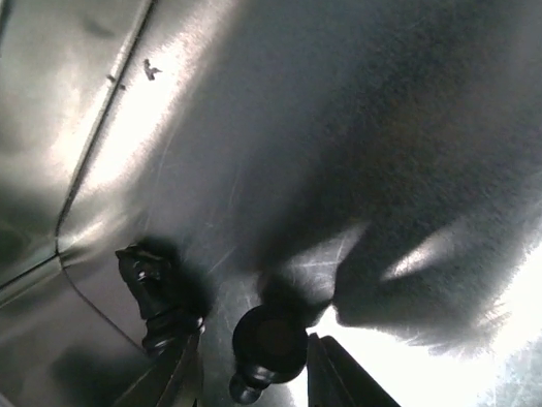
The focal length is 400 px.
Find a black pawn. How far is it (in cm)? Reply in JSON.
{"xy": [268, 341], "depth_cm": 9.8}
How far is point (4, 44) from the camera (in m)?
0.064
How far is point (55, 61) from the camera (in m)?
0.078
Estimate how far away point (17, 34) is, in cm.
6.5
